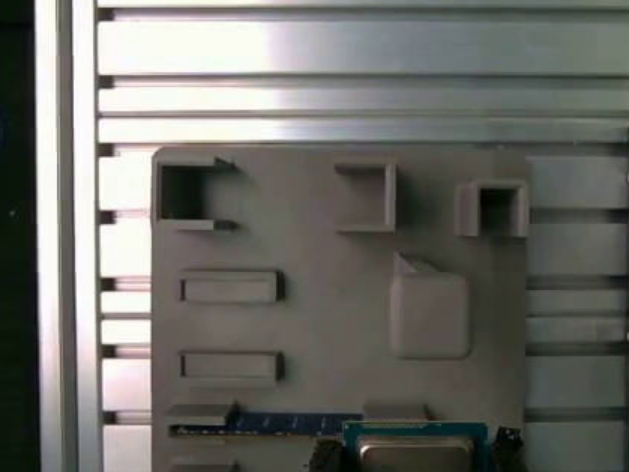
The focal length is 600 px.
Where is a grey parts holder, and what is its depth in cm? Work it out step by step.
Pixel: (340, 299)
Edge pixels: (152, 326), (523, 326)
Apparent size = 523 − 152 = 371 px
Real size ≈ 21.7 cm
Distance = focal length × real size / apparent size = 600 × 21.7 / 371 = 35.1 cm
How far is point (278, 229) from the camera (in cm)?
34.6
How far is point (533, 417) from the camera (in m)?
0.36
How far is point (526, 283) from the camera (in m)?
0.36
